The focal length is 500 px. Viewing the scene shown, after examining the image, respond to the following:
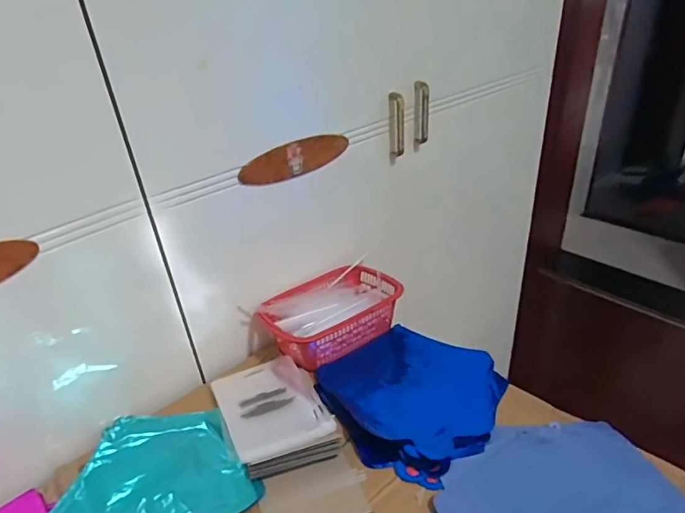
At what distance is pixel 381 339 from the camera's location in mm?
797

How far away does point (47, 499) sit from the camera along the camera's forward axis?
564 millimetres

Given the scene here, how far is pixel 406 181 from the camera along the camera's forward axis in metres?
1.384

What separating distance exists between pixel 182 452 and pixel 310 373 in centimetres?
21.7

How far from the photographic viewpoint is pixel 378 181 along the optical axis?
143.0cm

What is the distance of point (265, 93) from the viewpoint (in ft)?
2.605

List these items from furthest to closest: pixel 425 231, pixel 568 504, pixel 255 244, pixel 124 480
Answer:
1. pixel 425 231
2. pixel 255 244
3. pixel 124 480
4. pixel 568 504

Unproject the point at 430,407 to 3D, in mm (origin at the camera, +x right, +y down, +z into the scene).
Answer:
(120, 208, 660)

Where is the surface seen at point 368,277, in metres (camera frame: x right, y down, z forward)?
(0.043, 0.039, 0.848)

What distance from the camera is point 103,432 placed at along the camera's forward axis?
65.0cm

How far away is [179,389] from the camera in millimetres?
730

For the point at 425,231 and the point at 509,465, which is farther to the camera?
the point at 425,231

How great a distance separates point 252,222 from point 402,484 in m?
0.420

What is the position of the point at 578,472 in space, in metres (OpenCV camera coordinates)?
(0.260, 0.239, 0.527)

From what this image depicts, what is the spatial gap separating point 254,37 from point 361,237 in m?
0.854

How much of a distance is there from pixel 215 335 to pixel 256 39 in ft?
1.432

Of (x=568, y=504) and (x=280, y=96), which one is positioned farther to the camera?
(x=280, y=96)

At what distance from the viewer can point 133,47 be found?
2.332 feet

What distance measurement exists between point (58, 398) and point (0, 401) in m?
0.065

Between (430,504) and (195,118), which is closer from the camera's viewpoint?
(430,504)

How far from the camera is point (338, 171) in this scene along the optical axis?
1.472m

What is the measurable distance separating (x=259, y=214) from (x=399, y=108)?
0.291 meters

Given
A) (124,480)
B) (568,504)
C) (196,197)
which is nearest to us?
(568,504)
